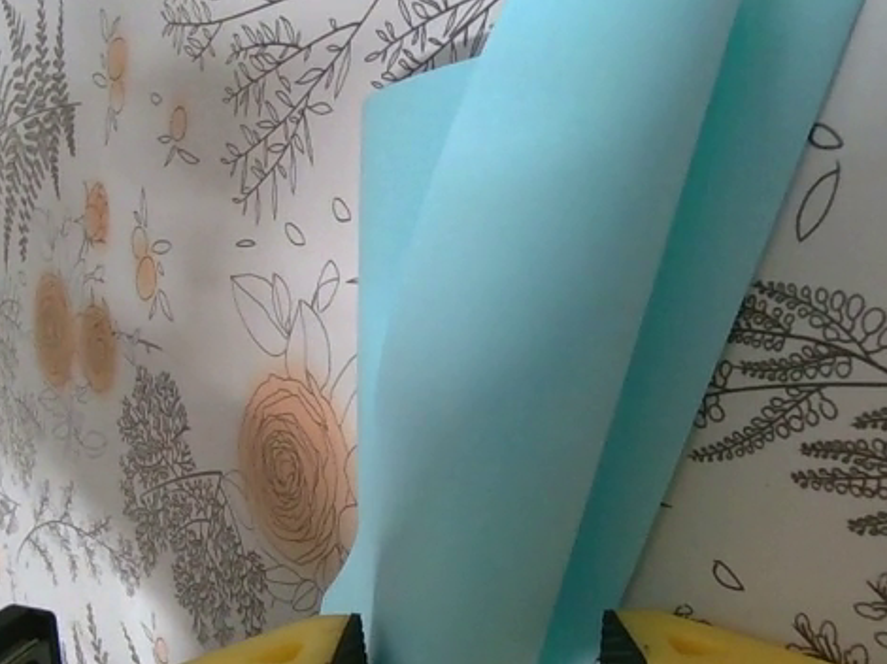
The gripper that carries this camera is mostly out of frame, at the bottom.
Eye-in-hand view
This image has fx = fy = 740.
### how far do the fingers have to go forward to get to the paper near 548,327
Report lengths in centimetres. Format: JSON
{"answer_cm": 0.7}

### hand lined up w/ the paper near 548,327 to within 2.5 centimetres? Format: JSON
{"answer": false}

